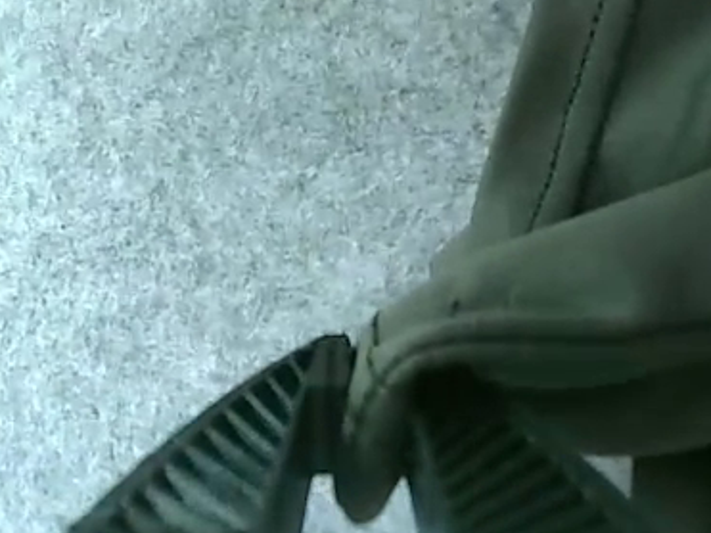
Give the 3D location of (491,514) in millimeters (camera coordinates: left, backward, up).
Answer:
(-15, -95, -27)

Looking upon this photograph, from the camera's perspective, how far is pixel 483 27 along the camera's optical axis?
17.8cm

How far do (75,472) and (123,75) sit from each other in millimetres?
106

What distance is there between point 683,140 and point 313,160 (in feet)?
0.292

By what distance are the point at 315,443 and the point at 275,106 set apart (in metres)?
0.107

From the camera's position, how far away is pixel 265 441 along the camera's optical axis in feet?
0.357

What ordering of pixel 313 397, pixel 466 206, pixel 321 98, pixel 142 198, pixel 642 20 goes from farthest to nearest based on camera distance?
pixel 142 198 → pixel 321 98 → pixel 466 206 → pixel 642 20 → pixel 313 397

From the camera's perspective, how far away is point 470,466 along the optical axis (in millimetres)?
104

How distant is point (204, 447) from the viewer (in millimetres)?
107

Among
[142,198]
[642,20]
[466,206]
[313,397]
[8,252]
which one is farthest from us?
[8,252]

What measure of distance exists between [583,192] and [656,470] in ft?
0.154

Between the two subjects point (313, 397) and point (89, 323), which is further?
point (89, 323)

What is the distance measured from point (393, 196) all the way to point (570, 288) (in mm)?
76

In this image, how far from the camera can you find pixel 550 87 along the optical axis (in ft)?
0.493

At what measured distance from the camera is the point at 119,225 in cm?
23.3

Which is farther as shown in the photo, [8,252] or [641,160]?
[8,252]

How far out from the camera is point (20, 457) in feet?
0.813

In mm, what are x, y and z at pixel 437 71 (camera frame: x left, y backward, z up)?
(-18, -183, 42)

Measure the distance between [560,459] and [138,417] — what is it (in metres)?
0.147

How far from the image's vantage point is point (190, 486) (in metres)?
0.100

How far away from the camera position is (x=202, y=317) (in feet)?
0.706

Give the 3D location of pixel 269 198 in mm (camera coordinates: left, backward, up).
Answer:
(20, -206, 16)

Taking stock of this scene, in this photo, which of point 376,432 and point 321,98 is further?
point 321,98
